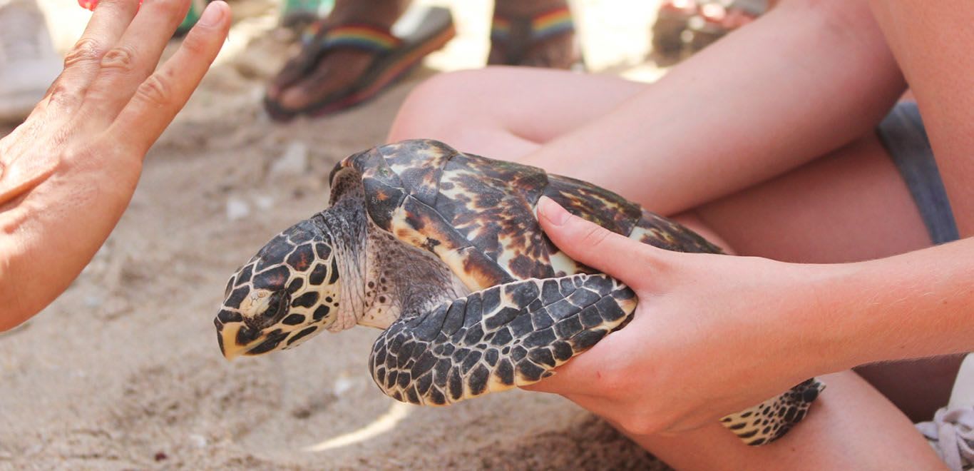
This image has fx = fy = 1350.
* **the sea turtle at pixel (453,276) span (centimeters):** 31.8
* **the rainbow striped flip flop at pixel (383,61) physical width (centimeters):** 8.2
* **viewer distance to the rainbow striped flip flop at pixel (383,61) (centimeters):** 159.9
